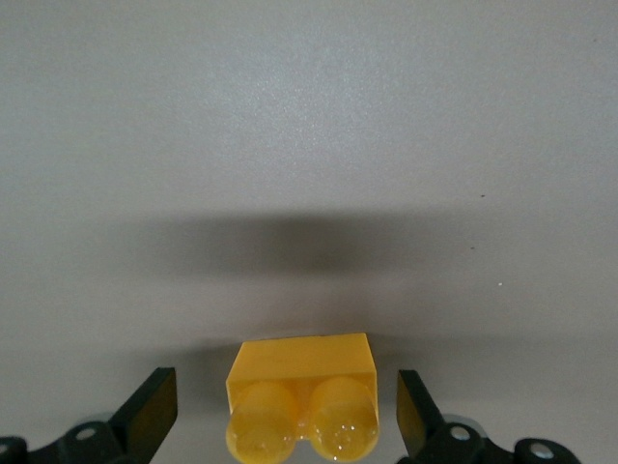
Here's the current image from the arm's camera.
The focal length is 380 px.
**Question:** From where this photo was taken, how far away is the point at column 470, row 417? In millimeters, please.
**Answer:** 193

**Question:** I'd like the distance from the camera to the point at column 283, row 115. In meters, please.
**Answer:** 0.168

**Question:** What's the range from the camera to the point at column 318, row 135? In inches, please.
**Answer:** 6.7

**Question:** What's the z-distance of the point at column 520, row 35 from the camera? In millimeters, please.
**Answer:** 163

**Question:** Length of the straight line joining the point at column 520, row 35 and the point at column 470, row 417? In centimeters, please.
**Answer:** 18.5

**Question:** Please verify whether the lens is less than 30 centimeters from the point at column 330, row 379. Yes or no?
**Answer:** yes

